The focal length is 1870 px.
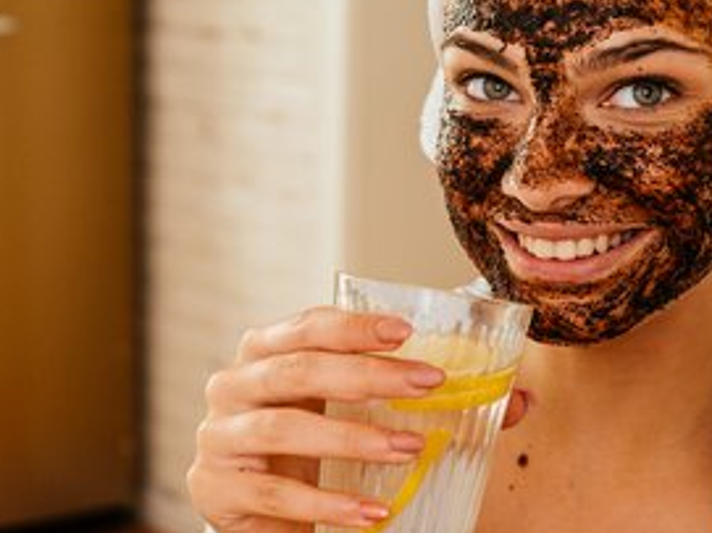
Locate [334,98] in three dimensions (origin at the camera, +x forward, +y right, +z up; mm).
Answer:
(3555, -40, 320)

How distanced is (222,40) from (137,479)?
3.36 ft

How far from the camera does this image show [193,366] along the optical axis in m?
4.02

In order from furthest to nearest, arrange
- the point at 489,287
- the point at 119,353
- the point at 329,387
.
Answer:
the point at 119,353 → the point at 489,287 → the point at 329,387

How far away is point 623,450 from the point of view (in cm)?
122

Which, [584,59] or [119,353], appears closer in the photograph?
[584,59]

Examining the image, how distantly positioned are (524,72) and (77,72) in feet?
9.36

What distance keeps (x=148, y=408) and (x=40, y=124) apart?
72 centimetres

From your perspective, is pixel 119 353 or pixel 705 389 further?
pixel 119 353

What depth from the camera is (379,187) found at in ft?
11.9

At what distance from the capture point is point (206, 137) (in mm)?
3934

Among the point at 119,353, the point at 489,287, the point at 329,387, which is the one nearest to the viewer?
the point at 329,387

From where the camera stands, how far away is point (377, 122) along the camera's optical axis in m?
3.60

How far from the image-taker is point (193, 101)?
156 inches

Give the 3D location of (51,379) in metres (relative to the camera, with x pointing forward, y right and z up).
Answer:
(3.97, -0.64, -0.24)

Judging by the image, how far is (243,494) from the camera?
105 centimetres

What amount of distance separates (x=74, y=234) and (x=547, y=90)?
292 cm

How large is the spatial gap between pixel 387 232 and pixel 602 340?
99.6 inches

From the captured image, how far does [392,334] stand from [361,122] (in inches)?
103

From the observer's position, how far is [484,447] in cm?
102

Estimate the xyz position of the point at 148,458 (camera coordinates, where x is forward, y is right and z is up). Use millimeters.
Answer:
(4192, -463, -428)

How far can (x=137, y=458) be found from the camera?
420cm

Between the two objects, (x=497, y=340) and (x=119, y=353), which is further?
(x=119, y=353)
